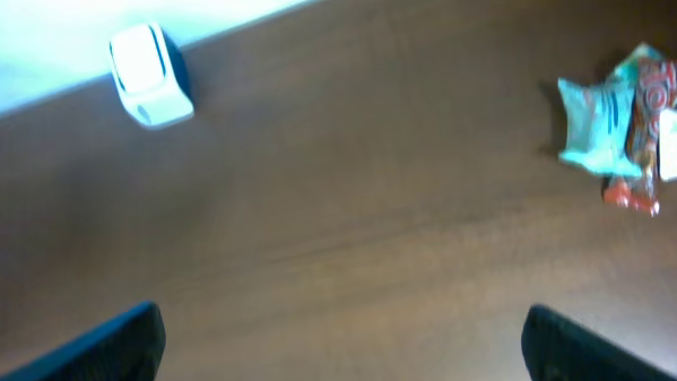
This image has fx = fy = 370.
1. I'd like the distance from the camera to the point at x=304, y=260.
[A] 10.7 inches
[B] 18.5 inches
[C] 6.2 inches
B
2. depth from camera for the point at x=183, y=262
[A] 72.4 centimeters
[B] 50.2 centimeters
B
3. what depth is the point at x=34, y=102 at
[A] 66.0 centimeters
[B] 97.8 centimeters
A
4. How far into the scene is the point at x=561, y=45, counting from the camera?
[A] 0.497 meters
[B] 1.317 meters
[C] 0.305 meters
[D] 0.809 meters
A
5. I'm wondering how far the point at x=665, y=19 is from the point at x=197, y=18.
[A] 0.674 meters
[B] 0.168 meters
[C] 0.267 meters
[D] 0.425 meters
A
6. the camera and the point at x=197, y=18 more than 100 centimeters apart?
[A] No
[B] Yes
A
